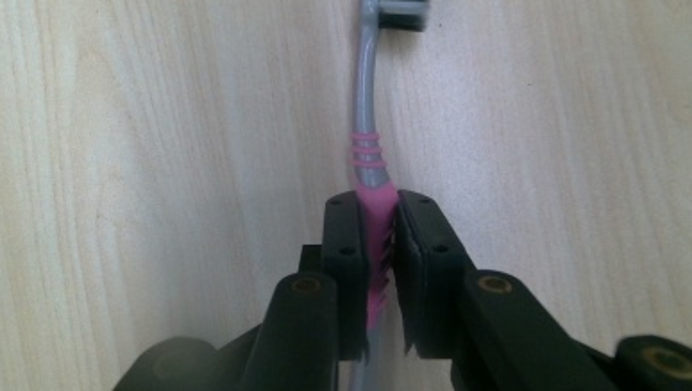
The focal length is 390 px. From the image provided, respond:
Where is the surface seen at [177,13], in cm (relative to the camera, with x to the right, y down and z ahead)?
(-4.9, -5.3, 11.3)

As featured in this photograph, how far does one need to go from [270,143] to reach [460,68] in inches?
2.31

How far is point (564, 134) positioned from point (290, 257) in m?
0.087

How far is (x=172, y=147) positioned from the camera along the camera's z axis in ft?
0.380

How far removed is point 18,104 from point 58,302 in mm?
62

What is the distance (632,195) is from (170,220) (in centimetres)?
13.6

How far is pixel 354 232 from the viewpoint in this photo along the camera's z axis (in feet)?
0.267

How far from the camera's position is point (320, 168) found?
115 millimetres

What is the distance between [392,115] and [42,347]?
0.433 ft

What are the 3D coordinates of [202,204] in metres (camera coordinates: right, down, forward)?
(-0.043, 0.003, 0.117)

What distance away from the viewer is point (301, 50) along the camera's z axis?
0.113 m

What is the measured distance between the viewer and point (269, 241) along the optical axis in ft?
0.384

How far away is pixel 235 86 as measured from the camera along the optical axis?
0.114 m

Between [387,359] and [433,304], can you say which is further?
[387,359]

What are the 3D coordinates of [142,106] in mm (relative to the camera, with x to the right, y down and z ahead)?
(-61, -27, 115)

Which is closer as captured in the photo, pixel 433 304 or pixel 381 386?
pixel 433 304

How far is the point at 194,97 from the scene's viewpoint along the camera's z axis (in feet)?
0.376

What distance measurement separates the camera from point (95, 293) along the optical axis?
120mm

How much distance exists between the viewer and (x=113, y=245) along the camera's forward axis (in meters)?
0.119

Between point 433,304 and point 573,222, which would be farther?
point 573,222

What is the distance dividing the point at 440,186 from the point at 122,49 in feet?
0.336
